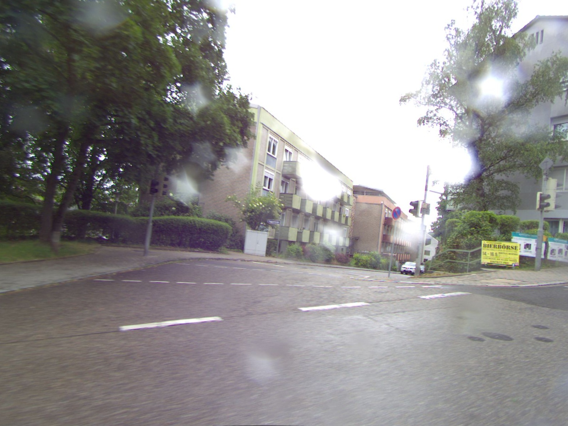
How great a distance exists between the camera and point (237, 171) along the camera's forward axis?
26.9 m

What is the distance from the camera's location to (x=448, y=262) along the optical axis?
14880 millimetres

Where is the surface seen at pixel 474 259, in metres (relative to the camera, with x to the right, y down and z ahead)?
(7.41, 1.75, 14.11)

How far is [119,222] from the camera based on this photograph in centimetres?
1491

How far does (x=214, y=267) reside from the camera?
11.8m

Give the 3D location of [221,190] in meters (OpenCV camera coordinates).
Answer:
(-4.93, -1.67, 27.32)

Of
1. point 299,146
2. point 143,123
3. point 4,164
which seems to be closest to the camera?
point 143,123

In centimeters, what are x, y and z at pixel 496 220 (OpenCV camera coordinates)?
(923, 32, 1576)

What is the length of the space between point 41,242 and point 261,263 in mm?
7957

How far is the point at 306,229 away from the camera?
112 feet

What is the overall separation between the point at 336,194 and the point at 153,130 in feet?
111

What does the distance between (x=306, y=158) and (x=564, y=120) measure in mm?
20619

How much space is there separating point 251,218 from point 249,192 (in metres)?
1.73

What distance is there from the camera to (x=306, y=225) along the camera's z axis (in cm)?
3791

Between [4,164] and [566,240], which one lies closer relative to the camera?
[566,240]

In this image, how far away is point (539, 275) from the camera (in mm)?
10884

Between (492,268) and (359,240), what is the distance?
4540 centimetres

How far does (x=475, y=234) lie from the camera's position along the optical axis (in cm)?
1402

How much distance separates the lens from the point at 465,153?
21557mm

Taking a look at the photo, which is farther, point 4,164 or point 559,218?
point 559,218

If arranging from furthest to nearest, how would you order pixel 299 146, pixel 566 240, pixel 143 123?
1. pixel 299 146
2. pixel 566 240
3. pixel 143 123

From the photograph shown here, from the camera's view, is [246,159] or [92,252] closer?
[92,252]

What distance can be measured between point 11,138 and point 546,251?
2511 centimetres
